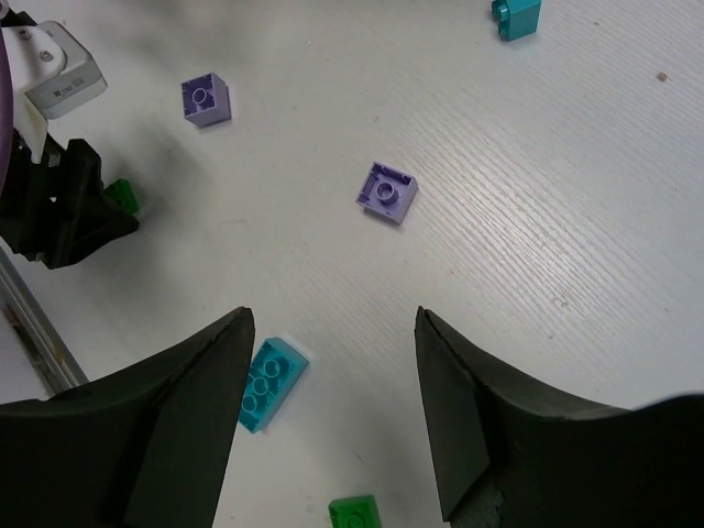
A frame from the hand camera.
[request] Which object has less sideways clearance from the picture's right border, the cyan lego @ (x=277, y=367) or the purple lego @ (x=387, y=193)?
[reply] the purple lego
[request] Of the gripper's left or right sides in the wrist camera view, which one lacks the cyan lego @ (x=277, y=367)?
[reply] right
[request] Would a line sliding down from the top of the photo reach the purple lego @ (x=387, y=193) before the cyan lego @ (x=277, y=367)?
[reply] yes
